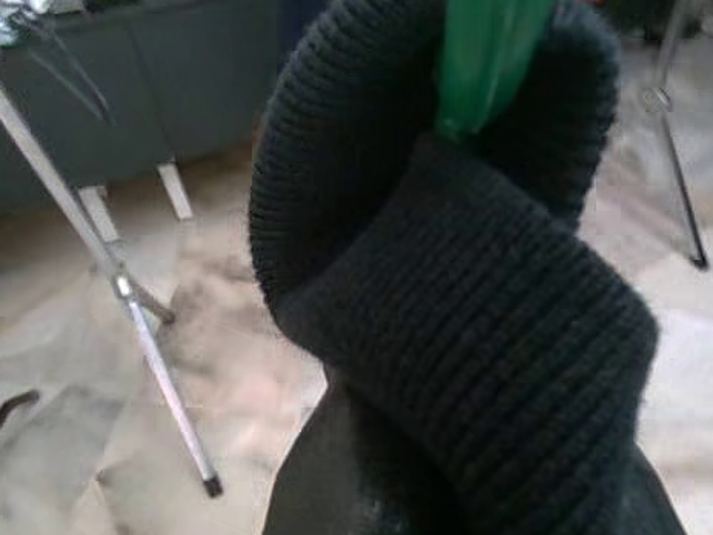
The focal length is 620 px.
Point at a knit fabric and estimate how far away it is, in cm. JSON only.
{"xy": [421, 260], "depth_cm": 6.1}
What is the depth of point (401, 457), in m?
0.06
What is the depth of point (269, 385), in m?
1.07
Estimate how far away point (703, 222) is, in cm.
130.0
